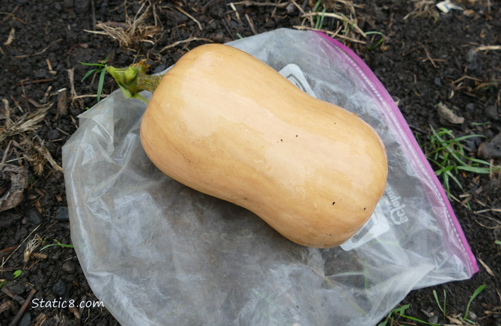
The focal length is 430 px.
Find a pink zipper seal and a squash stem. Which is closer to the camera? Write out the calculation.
Pink zipper seal: pixel (407, 141), depth ≈ 39.1 cm
Squash stem: pixel (134, 79), depth ≈ 33.2 cm
Depths: 33.2 < 39.1
Answer: squash stem
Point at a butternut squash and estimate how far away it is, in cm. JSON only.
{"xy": [264, 146], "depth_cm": 30.1}
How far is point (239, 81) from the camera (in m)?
0.307
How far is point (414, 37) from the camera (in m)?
0.450
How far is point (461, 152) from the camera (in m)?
0.426
